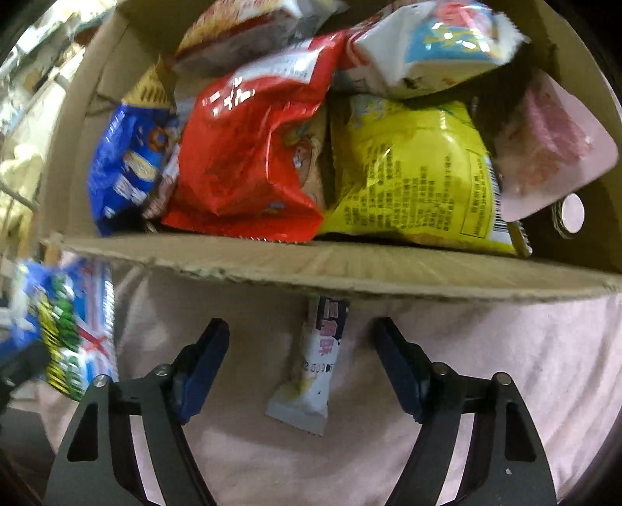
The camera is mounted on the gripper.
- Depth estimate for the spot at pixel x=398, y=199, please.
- I'd estimate 3.3 inches.
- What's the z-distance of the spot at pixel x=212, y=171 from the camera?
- Depth: 3.3 inches.
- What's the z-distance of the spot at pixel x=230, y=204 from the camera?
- Looks like 3.4 inches.
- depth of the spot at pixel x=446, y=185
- Its depth is about 2.8 inches.
